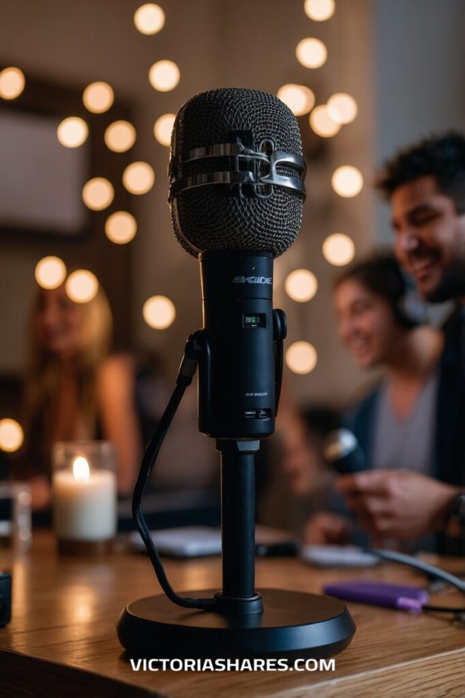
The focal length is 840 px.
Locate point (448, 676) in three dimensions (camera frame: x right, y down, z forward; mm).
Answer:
(159, 241, 618)

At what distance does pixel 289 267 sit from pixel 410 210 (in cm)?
40

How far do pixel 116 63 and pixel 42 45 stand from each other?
16cm

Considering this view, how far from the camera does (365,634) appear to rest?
676 millimetres

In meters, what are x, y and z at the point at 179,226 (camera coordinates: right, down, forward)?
(-0.04, -0.09, 0.62)

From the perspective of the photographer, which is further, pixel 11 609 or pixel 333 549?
pixel 333 549

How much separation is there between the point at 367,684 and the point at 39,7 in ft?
4.47

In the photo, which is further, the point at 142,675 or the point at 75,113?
the point at 75,113

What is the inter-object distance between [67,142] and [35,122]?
0.22 feet

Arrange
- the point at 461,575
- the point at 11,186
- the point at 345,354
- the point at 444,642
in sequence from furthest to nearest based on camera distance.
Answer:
1. the point at 345,354
2. the point at 11,186
3. the point at 461,575
4. the point at 444,642

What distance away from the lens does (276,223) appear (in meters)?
0.60

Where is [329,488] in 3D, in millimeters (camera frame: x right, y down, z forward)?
(207, 296, 1783)

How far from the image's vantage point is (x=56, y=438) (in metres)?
1.52

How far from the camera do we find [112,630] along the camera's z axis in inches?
27.6

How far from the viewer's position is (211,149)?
59 centimetres

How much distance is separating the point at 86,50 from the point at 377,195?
2.09 ft

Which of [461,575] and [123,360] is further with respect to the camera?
[123,360]

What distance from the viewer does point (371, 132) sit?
1.76 m

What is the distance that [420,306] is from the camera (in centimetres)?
165

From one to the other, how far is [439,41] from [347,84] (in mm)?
256

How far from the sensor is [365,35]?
1.76 metres

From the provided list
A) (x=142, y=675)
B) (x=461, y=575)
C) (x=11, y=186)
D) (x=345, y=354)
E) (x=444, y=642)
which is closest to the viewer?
(x=142, y=675)

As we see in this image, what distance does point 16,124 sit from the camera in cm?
149
